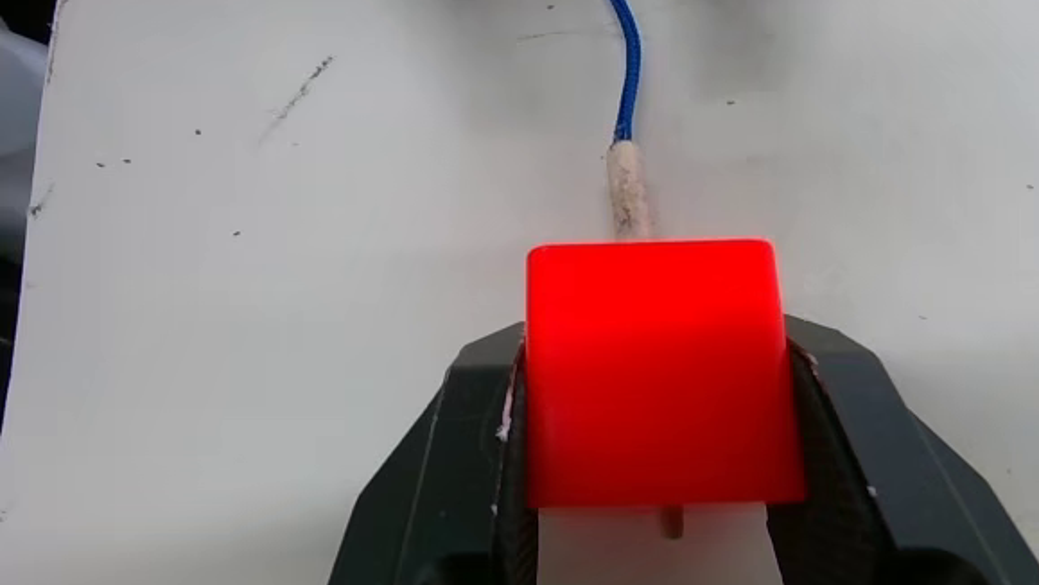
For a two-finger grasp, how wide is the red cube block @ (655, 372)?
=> 29 millimeters
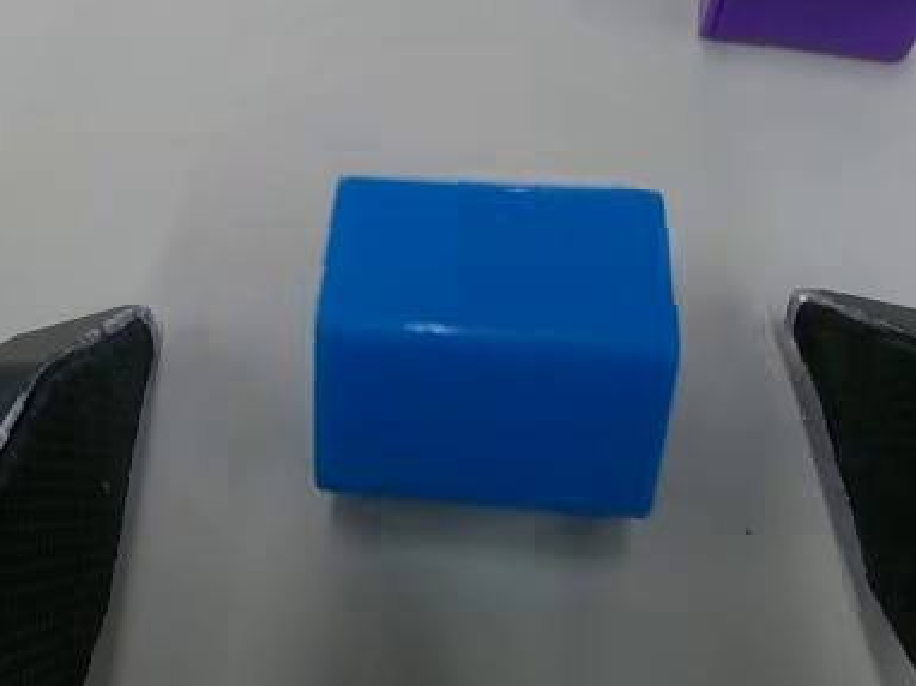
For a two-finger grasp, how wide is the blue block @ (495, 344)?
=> 30 millimeters
